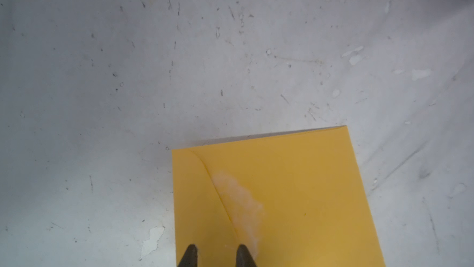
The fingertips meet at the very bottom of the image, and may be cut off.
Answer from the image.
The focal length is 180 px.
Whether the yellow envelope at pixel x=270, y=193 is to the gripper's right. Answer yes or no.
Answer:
Yes.
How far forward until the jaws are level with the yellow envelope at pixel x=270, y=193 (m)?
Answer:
About 0.022 m.
